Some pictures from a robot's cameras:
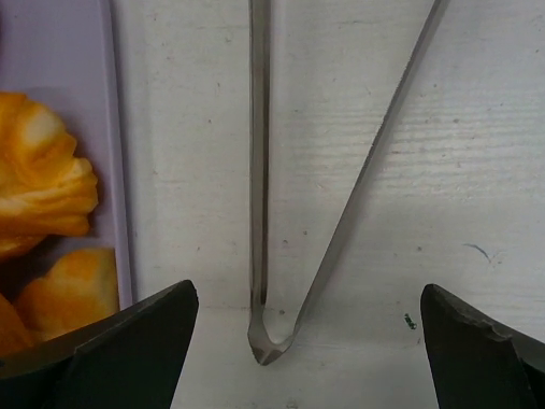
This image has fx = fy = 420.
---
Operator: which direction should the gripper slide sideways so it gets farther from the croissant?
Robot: Right.
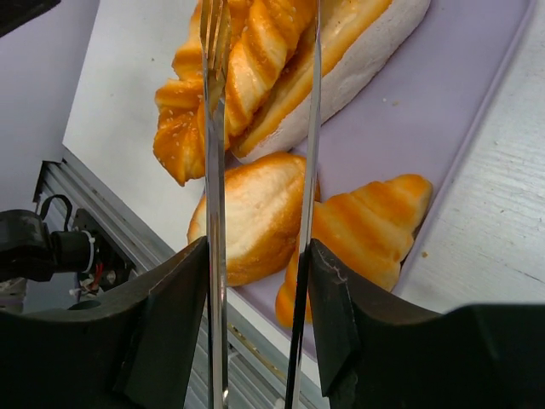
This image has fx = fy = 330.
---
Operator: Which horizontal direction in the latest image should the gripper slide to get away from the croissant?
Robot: Left.
